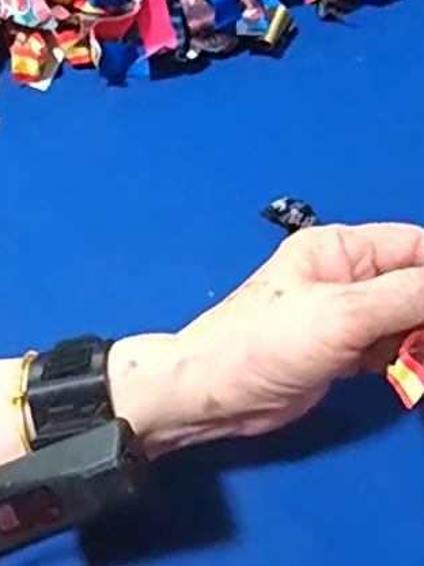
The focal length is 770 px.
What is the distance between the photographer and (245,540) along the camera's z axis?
380 millimetres

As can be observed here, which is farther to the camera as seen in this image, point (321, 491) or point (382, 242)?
point (321, 491)

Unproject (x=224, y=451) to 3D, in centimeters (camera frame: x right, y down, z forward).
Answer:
(0.7, 8.6, 38.9)

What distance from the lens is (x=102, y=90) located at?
48.0 centimetres

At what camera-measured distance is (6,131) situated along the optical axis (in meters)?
0.481

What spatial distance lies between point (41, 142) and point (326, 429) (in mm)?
250

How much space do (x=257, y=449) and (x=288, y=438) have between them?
17 millimetres

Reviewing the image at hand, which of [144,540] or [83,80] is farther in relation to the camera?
[83,80]

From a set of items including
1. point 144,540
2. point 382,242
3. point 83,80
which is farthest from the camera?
point 83,80

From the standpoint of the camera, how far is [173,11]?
0.470m

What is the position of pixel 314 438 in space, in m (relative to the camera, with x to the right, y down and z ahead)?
(0.053, 0.081, 0.394)

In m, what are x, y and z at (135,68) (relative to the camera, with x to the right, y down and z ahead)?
(-0.047, -0.130, 0.476)

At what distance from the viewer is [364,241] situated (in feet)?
1.105

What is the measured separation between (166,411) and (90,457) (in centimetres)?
4.4

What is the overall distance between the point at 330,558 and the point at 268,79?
0.947 ft

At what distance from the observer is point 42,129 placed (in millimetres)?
486

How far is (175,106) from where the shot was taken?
1.594ft

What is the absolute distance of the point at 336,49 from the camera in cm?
50.2

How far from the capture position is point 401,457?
39.2 centimetres

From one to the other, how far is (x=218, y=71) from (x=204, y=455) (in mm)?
238

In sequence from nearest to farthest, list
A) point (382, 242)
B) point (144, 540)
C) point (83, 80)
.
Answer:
1. point (382, 242)
2. point (144, 540)
3. point (83, 80)

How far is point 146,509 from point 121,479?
11.0 centimetres
